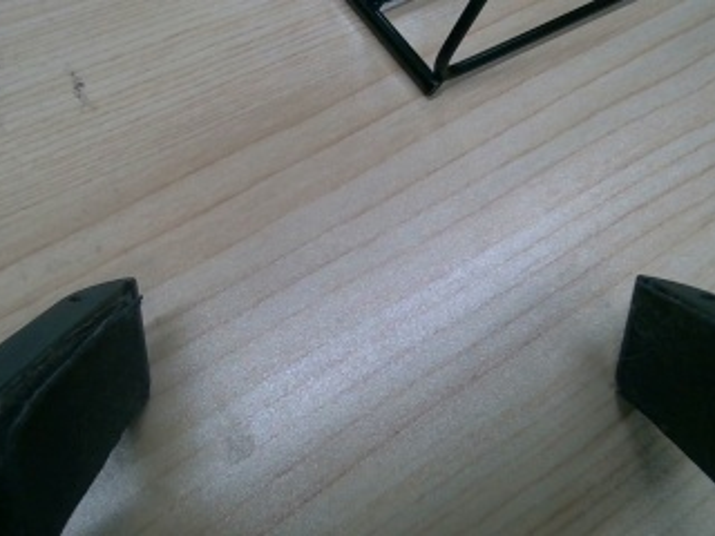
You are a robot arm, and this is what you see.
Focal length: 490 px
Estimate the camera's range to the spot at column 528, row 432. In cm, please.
The depth is 9.4 cm.

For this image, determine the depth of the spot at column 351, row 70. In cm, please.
It's 12.8 cm away.

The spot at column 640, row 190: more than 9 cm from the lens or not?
yes

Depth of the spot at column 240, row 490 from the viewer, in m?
It's roughly 0.088 m from the lens.

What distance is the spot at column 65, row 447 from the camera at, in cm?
6.3 cm from the camera.

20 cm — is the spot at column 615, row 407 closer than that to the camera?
yes

